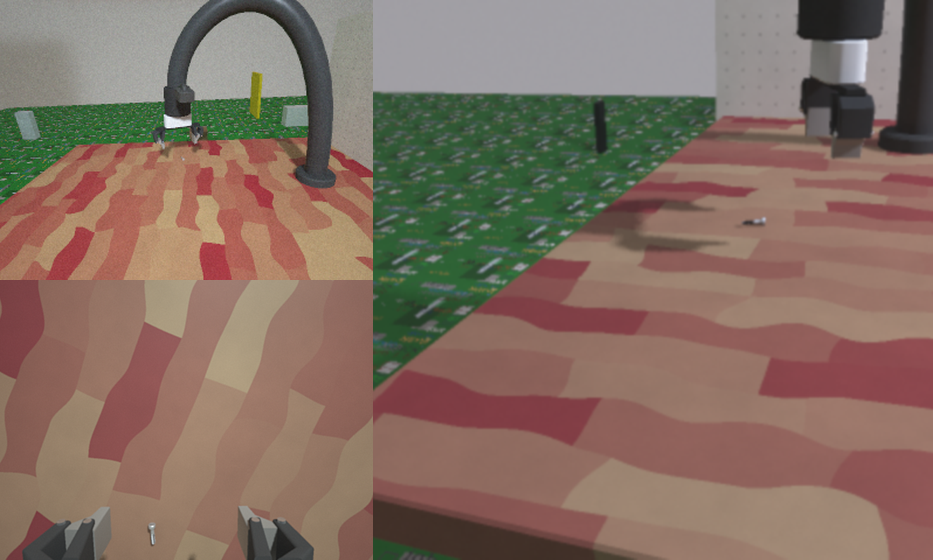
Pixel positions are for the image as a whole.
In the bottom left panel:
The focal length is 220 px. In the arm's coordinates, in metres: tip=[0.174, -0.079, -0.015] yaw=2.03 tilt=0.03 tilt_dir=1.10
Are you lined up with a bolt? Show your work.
Bolt: at (152, 528)
Spot straight below the gripper: (177, 476)
Offset right in the image ≈ -0.028 m
Offset up in the image ≈ -0.054 m
Image right, in the arm's axes = (cos(yaw), sin(yaw)) = (cos(2.03), sin(2.03)) = (-0.443, 0.896)
Image up, in the arm's axes = (-sin(yaw), cos(yaw)) = (-0.896, -0.443)
Move = offset right × image right + offset up × image up = -0.028 × (-0.443, 0.896) + (-0.054) × (-0.896, -0.443) = (0.061, -0.001) m
New position = tip + move = (0.174, -0.079) + (0.061, -0.001) = (0.235, -0.080) m
Length of the move = √(0.061² + (-0.001)²) = 0.061 m
Lined up (within 0.02 m)? 0.061 ≥ 0.02, so no
